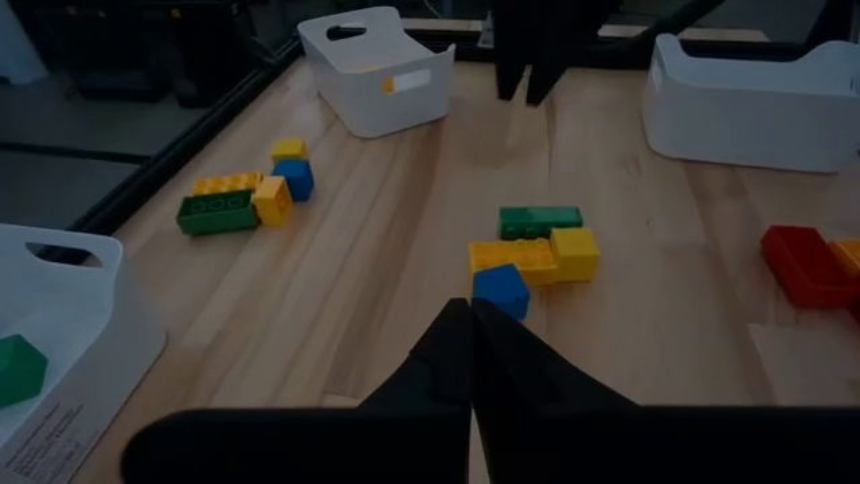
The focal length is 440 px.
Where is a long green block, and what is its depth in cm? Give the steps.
Position in the image: (217, 213)
Edges: (176, 218), (253, 208)
Size in the image = sqrt((253 - 176)**2 + (218 - 208)**2) = 78 px
Real size ~ 6.6 cm
Distance from the camera = focal length * real size / size in the image = 440 * 6.6 / 78 = 37.2 cm
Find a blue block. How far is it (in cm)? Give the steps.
Position in the image: (500, 288)
Edges: (477, 273), (528, 299)
Size in the image = sqrt((528 - 477)**2 + (299 - 273)**2) = 57 px
Real size ~ 3.9 cm
Distance from the camera = focal length * real size / size in the image = 440 * 3.9 / 57 = 30.1 cm
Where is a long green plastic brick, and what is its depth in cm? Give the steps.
Position in the image: (527, 222)
Edges: (498, 224), (582, 222)
Size in the image = sqrt((582 - 498)**2 + (224 - 222)**2) = 84 px
Real size ~ 6.5 cm
Distance from the camera = focal length * real size / size in the image = 440 * 6.5 / 84 = 34.0 cm
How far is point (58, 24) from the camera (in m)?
2.306
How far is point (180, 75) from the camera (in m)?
2.401
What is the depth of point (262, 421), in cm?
3.5
